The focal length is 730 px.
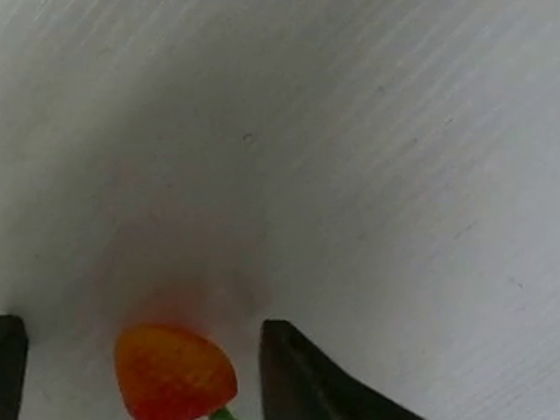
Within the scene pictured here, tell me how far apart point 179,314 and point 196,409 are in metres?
0.020

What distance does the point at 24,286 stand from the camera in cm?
13.7

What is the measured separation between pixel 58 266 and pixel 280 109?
5.2 centimetres

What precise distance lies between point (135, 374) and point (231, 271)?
0.028 metres

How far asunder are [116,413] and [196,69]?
0.264 ft

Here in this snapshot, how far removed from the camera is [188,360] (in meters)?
0.142

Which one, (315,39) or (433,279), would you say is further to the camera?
(433,279)

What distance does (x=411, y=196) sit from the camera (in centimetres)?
14.6

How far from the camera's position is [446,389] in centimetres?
17.3

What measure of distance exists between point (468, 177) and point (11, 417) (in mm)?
100

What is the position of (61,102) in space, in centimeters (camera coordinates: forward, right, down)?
(12.1, -3.7, -1.9)

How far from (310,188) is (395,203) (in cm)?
1.8

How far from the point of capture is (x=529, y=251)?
158 mm

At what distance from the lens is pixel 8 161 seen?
0.124 meters

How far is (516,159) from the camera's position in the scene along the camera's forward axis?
147 millimetres

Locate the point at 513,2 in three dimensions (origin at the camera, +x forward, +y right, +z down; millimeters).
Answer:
(131, 39, -35)

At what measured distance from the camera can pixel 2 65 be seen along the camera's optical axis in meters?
0.116

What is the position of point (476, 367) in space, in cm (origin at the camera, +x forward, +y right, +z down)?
(17.2, 4.4, 3.6)

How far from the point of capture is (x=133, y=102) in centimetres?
12.4

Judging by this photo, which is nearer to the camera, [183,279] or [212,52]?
[212,52]
